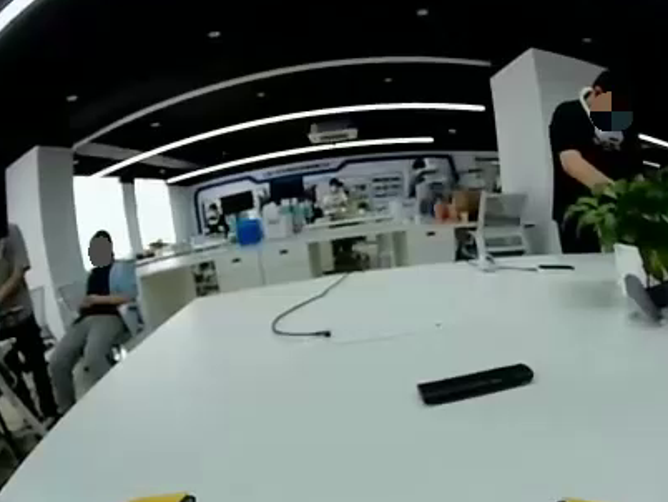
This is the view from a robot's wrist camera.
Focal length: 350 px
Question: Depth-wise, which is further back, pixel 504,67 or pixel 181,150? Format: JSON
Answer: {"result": "pixel 181,150"}

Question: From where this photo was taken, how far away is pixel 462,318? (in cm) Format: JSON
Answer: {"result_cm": 63}

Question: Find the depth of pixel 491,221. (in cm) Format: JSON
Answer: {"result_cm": 270}

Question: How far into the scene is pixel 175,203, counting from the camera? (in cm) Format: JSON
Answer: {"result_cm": 530}

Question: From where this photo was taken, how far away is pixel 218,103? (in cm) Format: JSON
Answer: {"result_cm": 396}

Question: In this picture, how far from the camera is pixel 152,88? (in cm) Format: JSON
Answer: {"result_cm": 300}

